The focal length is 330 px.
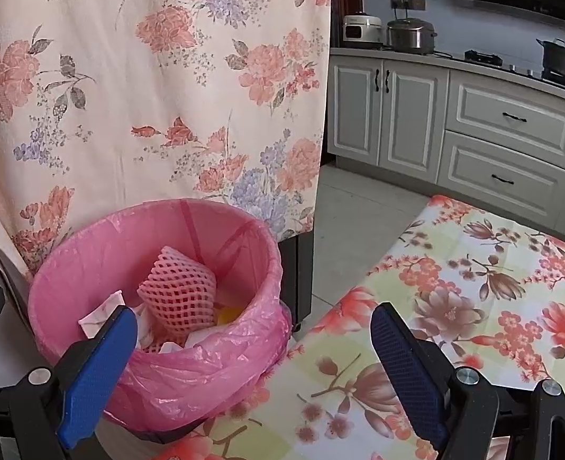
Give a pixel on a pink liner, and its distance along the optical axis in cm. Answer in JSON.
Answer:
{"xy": [200, 366], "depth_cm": 18.1}

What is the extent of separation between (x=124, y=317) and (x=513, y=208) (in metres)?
1.823

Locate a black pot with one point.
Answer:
(559,56)

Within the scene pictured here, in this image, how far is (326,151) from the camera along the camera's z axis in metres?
2.197

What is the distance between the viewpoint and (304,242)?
2.803ft

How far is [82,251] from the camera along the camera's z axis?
31.5cm

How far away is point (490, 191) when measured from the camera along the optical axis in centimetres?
146.3

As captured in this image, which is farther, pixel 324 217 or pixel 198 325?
pixel 324 217

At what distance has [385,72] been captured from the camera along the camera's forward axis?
1585mm

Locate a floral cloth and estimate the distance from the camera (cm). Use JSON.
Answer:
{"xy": [147, 49], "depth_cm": 36.4}

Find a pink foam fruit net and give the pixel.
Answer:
(181,292)

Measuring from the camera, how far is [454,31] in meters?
1.593

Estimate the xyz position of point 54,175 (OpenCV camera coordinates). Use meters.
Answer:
(-0.277, -0.066, 0.325)

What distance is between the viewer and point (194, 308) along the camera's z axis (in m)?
0.344

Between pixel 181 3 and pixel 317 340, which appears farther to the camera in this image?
pixel 181 3

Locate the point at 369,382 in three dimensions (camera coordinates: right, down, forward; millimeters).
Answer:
(75, 128, 247)

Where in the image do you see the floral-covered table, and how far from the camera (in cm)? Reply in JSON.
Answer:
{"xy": [491, 351], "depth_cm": 25.3}

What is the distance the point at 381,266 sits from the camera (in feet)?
1.207

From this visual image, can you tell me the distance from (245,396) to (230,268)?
175 mm

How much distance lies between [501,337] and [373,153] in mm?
1753

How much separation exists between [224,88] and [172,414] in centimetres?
45.3

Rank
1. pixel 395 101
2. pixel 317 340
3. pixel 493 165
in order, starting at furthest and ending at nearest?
pixel 395 101 → pixel 493 165 → pixel 317 340
